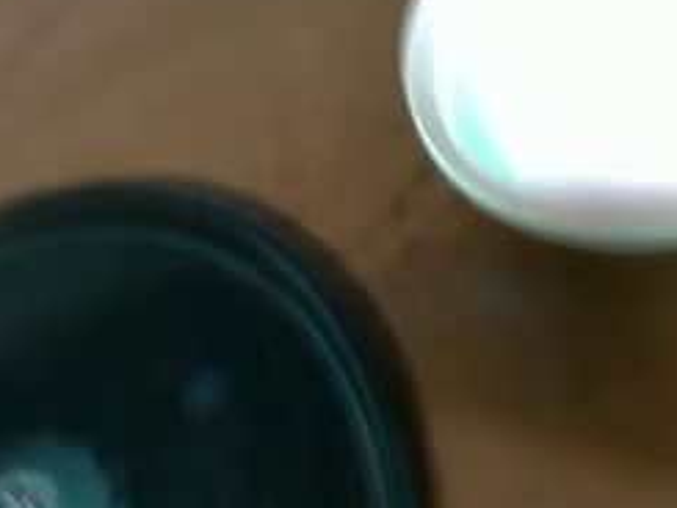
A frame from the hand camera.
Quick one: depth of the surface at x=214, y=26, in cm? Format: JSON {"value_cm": 46.0}
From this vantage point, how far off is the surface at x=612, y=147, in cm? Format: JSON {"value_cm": 33.6}
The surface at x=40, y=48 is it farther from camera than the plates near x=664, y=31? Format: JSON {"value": true}
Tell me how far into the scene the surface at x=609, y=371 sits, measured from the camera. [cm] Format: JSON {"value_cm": 30.5}
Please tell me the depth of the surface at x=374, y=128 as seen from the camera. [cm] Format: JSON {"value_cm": 39.0}
